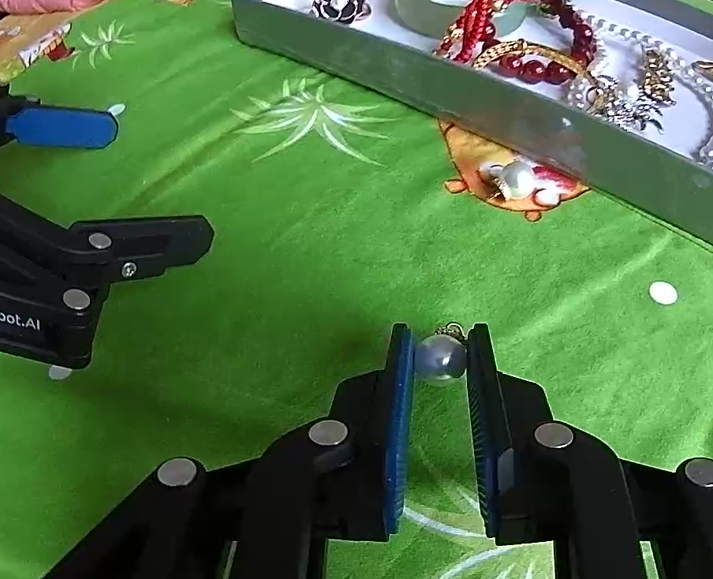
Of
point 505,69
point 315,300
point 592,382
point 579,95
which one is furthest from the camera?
point 505,69

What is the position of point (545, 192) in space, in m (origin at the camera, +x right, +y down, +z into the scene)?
(0.071, -0.036, 0.170)

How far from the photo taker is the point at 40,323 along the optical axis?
10.0 centimetres

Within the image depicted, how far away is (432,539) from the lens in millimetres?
111

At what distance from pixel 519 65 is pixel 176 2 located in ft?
0.921

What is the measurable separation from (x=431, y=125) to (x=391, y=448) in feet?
0.513

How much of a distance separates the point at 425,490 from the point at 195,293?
0.098 meters

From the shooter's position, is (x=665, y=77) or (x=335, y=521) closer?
(x=335, y=521)

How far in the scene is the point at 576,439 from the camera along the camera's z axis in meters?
0.072

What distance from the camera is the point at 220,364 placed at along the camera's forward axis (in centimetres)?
14.6

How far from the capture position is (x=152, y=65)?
10.29 inches

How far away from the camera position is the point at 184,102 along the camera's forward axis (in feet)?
0.761

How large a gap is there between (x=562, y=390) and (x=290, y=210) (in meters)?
0.114

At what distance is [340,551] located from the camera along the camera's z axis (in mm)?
112

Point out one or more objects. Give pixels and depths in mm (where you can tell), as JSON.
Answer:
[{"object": "green bed sheet", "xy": [293, 207], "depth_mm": 180}, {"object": "dark red bead bracelet", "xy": [554, 33]}, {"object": "pearl earring", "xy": [441, 358], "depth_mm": 118}, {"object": "red cord knot", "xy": [490, 5]}]

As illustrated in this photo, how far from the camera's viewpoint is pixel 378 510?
0.068 metres

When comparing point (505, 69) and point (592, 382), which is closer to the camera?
point (592, 382)

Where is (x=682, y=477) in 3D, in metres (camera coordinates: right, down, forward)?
(0.049, 0.032, 0.060)
